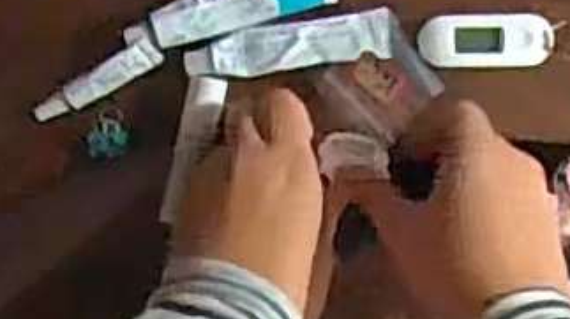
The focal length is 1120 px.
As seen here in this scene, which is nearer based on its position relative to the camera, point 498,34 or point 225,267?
point 225,267

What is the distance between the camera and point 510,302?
1.382 ft

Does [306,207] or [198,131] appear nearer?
[306,207]

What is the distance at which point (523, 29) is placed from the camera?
531mm

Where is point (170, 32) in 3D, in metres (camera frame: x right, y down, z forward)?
(-0.055, -0.061, 0.544)

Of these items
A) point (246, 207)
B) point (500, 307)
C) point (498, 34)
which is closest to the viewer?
point (500, 307)

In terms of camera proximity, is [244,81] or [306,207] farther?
[244,81]

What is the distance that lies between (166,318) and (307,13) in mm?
177

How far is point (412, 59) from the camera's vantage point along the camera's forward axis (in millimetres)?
539

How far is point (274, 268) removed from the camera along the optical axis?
0.474 meters

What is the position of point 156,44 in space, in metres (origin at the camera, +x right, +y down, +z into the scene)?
(-0.062, -0.056, 0.547)

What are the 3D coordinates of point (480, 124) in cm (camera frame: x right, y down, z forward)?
(8.7, -1.6, 49.5)

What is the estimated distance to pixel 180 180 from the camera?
0.550 m

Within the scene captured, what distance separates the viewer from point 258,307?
1.493 feet

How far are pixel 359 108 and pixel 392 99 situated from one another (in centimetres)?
1.7

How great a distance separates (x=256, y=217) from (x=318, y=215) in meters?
0.028

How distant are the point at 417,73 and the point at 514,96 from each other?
48 millimetres

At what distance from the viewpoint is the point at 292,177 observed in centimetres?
48.8

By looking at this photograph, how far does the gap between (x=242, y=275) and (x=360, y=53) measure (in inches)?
5.27

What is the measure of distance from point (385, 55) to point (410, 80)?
19 mm

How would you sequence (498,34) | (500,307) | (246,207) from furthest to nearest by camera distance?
(498,34)
(246,207)
(500,307)

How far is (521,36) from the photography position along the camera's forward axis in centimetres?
53.1

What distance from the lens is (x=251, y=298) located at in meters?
0.456
